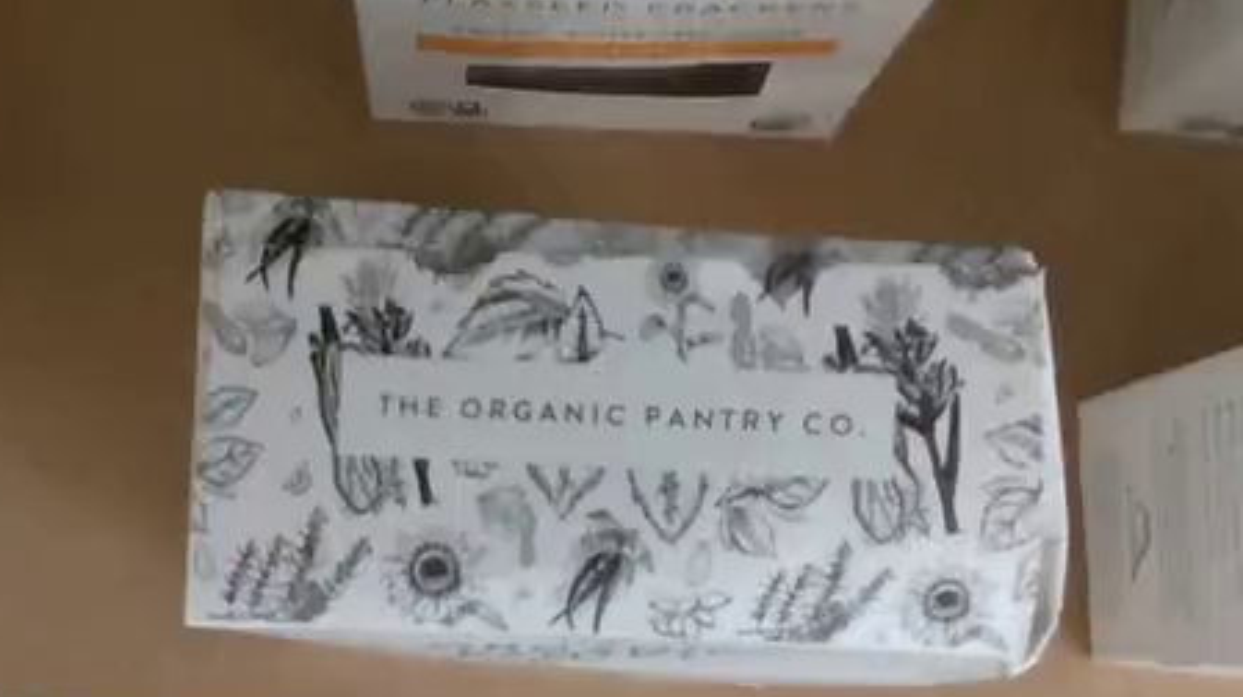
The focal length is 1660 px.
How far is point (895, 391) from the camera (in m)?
0.230
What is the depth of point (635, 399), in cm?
23.3
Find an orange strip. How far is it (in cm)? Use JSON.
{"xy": [472, 45], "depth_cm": 37.0}
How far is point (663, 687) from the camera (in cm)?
41.2
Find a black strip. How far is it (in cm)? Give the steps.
Location: (693, 78)
Opposite edges: (466, 80), (765, 80)
Apparent size = 765 − 466 = 299 px
Actual size ≈ 6.9 cm
Depth = focal length × actual size ÷ apparent size = 1660 × 6.9 ÷ 299 = 38.3 cm
